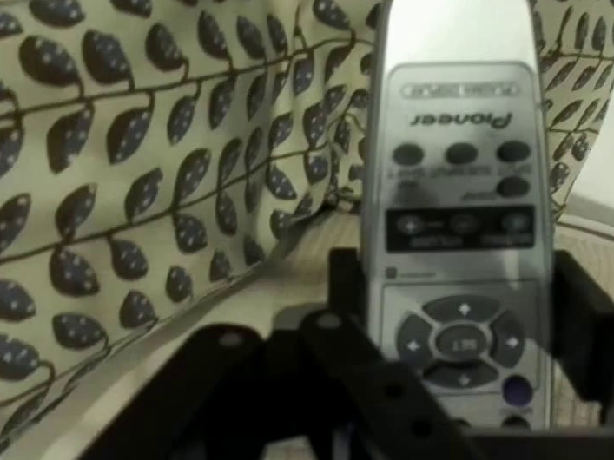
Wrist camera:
What's the z-distance of the silver-grey remote control at pixel x=459, y=115 from the camera?
[A] 42 mm
[B] 96 mm
[C] 145 mm
[D] 64 mm
[C]
How much distance separates the camera from pixel x=366, y=216?
[A] 91 mm
[B] 149 mm
[B]
When you look at this photo, can you tell me which of the two, pixel x=72, y=116 or pixel x=437, y=319, is positioned farther away from the camera that took it?
[A] pixel x=437, y=319
[B] pixel x=72, y=116
[B]
